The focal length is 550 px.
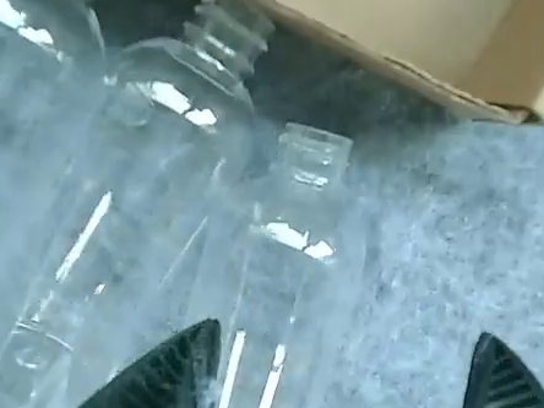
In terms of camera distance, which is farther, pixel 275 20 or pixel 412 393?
pixel 412 393

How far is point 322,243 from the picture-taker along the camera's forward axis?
0.533ft

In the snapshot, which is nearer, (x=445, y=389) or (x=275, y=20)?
(x=275, y=20)

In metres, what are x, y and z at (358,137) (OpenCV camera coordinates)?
(0.025, -0.019, 0.159)

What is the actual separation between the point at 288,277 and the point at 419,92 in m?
0.06

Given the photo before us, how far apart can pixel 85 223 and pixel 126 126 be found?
1.22 inches

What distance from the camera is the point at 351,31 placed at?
154mm

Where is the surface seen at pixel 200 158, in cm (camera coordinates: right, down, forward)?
(-2.1, -1.3, 15.9)

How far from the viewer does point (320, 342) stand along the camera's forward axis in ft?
0.55

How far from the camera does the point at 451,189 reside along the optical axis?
16.1cm

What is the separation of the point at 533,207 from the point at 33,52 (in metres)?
0.15

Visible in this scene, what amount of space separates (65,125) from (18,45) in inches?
0.96

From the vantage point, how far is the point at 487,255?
0.536ft

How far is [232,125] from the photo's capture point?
15.8cm

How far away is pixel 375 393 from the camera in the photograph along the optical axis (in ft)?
0.56

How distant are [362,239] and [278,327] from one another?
3.7 centimetres

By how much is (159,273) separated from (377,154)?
73 mm

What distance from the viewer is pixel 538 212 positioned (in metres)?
0.16

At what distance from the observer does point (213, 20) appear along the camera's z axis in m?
0.15

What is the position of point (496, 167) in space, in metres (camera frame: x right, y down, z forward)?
(0.064, -0.010, 0.160)
